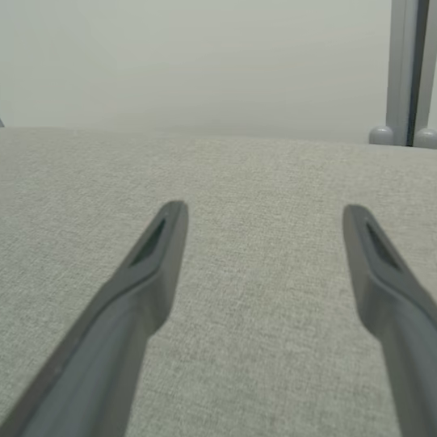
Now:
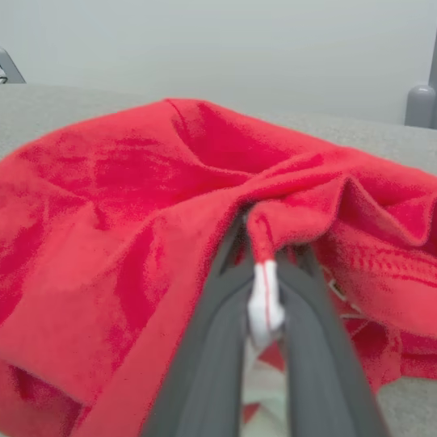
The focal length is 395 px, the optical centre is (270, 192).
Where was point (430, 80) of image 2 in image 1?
[386, 121]
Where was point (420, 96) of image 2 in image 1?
[380, 135]
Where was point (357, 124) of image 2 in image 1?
[320, 141]
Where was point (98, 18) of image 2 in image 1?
[87, 77]
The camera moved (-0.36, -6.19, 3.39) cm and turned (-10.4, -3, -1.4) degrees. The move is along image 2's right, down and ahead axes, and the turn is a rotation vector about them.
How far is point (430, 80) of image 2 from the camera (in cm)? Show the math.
Same point in image 1: (386, 121)
Lens distortion: small
Corrected for the turn = (386, 121) rotated by (10.4, 3, 1.4) degrees = (418, 45)
Shift in y = 45 - 80 = -35 px
Pixels from centre = 45 - 192 = -147 px
Depth = (focal length · move down - pixels from centre · move ahead) / shift = (395 · (-6.19) - (-147) · 3.39) / (-35) = (-2445.05 - (-498.33)) / (-35) = -1946.72 / (-35) = 55.6 cm
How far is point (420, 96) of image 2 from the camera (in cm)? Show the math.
Same point in image 1: (380, 135)
Lens distortion: small
Corrected for the turn = (380, 135) rotated by (10.4, 3, 1.4) degrees = (410, 61)
Shift in y = 61 - 96 = -35 px
Pixels from centre = 61 - 192 = -131 px
Depth = (focal length · move down - pixels from centre · move ahead) / shift = (395 · (-6.19) - (-131) · 3.39) / (-35) = (-2445.05 - (-444.09)) / (-35) = -2000.96 / (-35) = 57.2 cm
